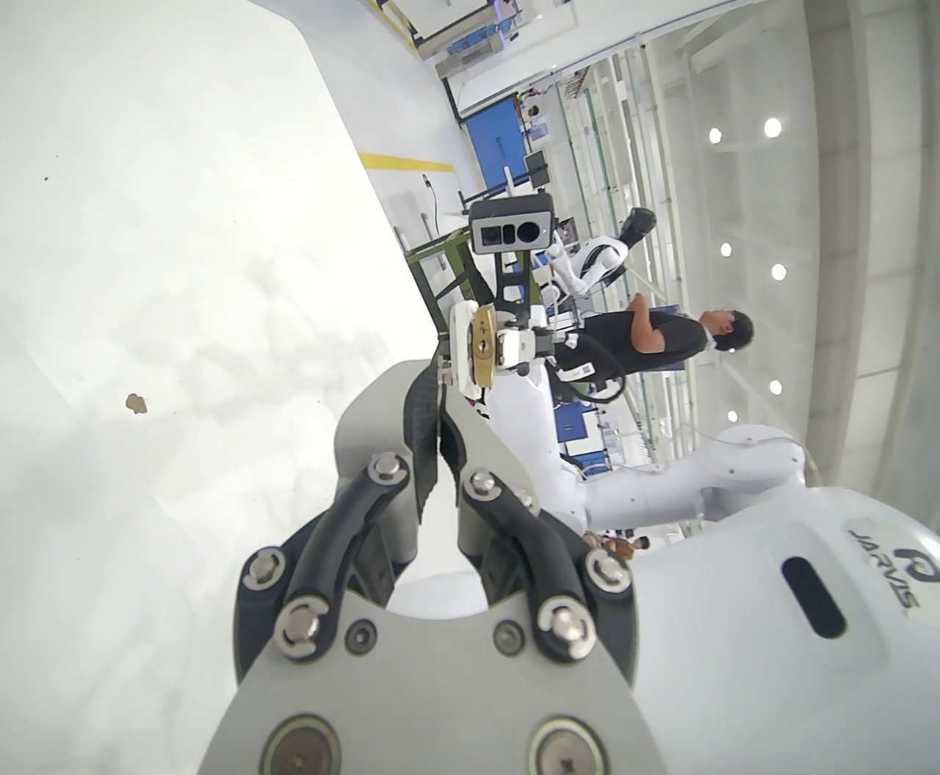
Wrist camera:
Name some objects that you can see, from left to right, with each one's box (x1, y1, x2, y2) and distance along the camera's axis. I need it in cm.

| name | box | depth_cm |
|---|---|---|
| green metal frame | [404, 226, 541, 336] | 173.5 |
| blue panel | [447, 17, 515, 55] | 397.0 |
| blue panel | [465, 98, 528, 189] | 459.9 |

